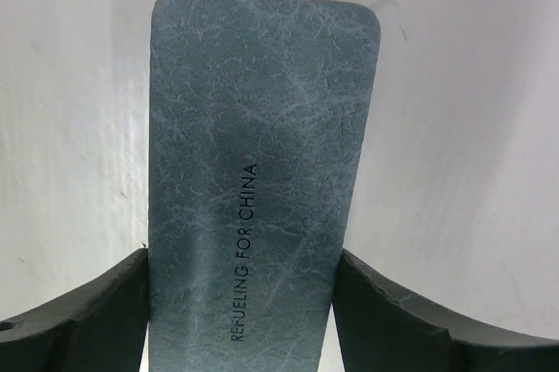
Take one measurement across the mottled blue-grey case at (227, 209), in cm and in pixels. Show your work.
Actual size ~ 6.3 cm
Opposite edges: (150, 202), (346, 220)
Size in the image = sqrt((346 - 150)**2 + (220 - 202)**2) = 197 px
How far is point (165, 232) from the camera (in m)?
0.124
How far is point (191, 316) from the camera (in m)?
0.135
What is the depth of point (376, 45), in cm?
10.6
